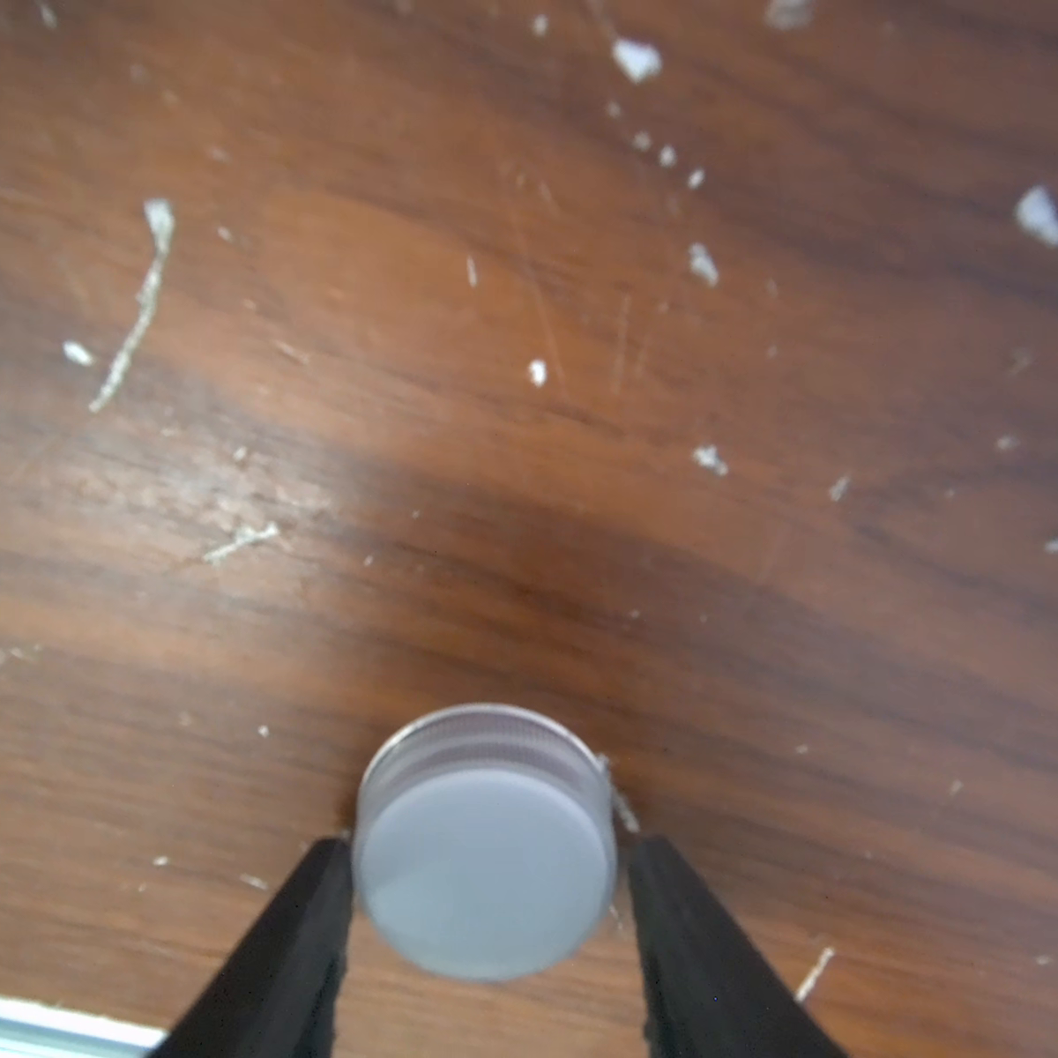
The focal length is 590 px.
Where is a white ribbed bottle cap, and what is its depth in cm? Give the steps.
Pixel: (481, 802)
Opposite edges: (354, 842), (614, 842)
Span in pixels = 614 − 354 = 260 px
Physical span ≈ 3.8 cm
Depth = focal length × physical span / span in pixels = 590 × 3.8 / 260 = 8.6 cm
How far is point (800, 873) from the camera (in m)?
0.11
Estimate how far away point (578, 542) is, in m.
0.09
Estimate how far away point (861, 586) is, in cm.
8.8
